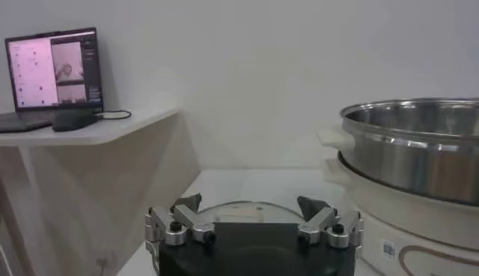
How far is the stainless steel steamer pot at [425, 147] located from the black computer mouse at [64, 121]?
63.2 cm.
